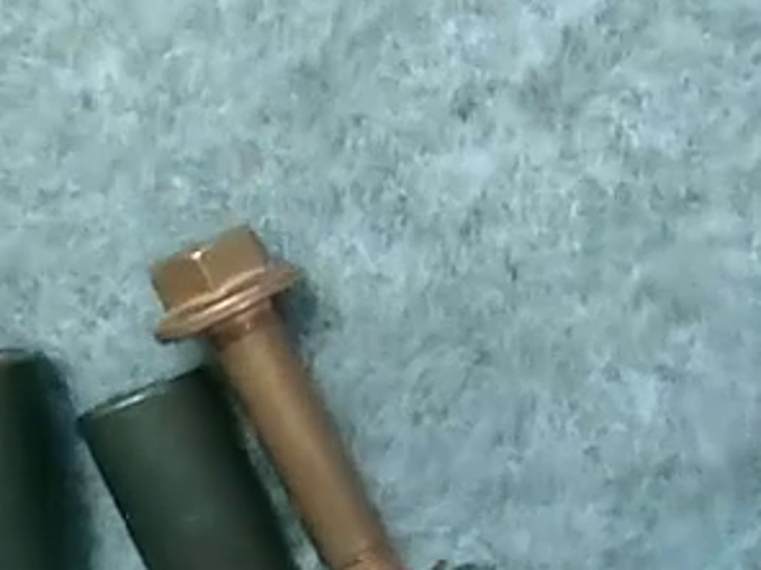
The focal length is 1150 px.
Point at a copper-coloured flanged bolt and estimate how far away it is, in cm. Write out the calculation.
Location: (219, 283)
Edges: (189, 250), (380, 518)
Apparent size = √((380 - 189)² + (518 - 250)²) = 329 px
Physical size ≈ 4.3 cm
Depth = focal length · physical size / apparent size = 1150 · 4.3 / 329 = 15.0 cm
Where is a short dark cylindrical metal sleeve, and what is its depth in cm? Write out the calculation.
Location: (168, 448)
Edges: (134, 539), (264, 485)
Apparent size = √((264 - 134)² + (539 - 485)²) = 141 px
Physical size ≈ 1.8 cm
Depth = focal length · physical size / apparent size = 1150 · 1.8 / 141 = 14.7 cm
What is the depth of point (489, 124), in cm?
15.2
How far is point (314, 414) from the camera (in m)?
0.15
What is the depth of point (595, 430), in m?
0.16
